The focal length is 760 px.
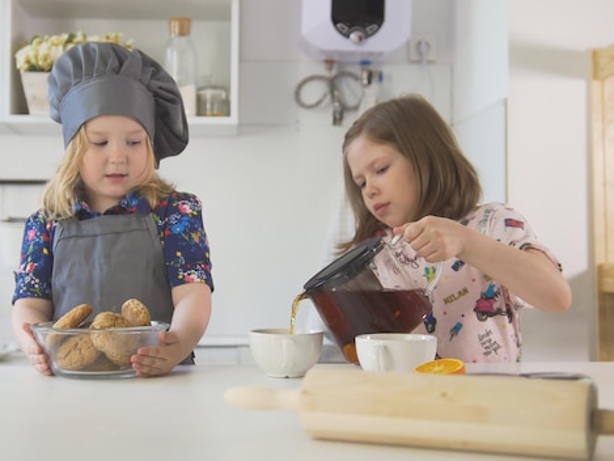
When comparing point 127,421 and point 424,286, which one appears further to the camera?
point 424,286

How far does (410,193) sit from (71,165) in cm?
55

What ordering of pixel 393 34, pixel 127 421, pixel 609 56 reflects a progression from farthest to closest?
1. pixel 393 34
2. pixel 609 56
3. pixel 127 421

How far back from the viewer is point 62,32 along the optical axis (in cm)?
222

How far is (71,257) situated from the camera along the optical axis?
1166 millimetres

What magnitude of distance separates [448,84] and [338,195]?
48 cm

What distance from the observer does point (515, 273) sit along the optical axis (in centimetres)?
104

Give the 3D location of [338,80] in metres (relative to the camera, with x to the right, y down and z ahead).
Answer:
(0.09, -0.45, 2.28)

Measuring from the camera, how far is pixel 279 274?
2282mm

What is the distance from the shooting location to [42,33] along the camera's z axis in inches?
86.5

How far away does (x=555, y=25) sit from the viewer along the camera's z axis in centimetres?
184

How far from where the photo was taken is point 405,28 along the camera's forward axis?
2.09 metres

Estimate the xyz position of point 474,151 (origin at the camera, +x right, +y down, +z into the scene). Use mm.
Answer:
(458, -217, 2111)

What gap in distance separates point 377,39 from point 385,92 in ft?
0.76

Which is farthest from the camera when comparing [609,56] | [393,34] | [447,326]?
[393,34]

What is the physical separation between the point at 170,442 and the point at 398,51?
1.94 m

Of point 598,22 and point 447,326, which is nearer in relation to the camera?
point 447,326

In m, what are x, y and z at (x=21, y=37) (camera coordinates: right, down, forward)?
(-0.79, -0.53, 2.08)

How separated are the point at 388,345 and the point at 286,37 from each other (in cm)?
168

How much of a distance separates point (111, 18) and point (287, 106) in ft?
1.88

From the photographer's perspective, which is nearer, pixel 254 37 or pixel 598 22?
pixel 598 22

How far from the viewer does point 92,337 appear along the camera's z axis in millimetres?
824

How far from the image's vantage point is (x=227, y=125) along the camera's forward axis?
6.79 ft
